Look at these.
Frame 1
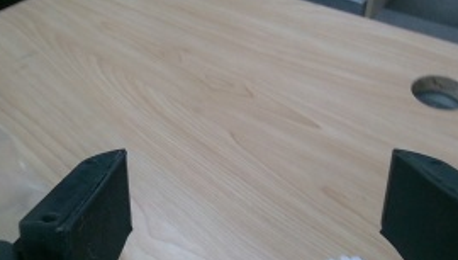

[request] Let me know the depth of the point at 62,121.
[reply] Somewhere near 13.8 inches.
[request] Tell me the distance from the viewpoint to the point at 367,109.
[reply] I'd estimate 12.8 inches.
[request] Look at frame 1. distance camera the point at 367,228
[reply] Looks like 9.6 inches.
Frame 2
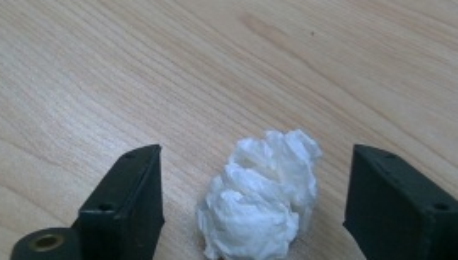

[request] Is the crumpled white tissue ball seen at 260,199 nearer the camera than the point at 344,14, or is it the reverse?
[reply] Looks like the crumpled white tissue ball seen at 260,199.
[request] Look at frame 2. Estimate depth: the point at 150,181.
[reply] Close to 3.3 inches.
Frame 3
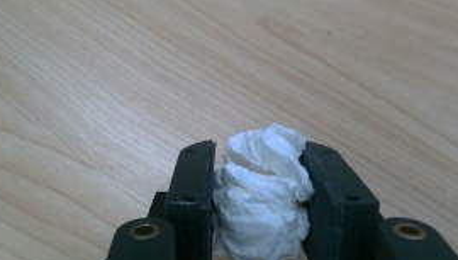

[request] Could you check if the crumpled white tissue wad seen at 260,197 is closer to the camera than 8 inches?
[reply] Yes.
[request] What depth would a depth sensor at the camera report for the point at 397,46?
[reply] Estimated at 6.1 inches.
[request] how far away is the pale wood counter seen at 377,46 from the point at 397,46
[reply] About 0.3 inches apart.
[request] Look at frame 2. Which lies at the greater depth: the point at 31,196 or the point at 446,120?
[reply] The point at 446,120.
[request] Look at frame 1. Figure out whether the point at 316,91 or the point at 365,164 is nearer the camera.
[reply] The point at 365,164.
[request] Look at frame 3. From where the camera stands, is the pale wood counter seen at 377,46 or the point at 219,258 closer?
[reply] That's the point at 219,258.
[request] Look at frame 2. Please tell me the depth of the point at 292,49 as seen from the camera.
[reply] Somewhere near 5.9 inches.
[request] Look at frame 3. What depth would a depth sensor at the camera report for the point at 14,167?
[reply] The camera is 5.4 inches from the point at 14,167.
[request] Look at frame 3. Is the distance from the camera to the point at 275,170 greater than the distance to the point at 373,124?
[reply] No.
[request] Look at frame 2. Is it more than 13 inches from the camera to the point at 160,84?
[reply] No.
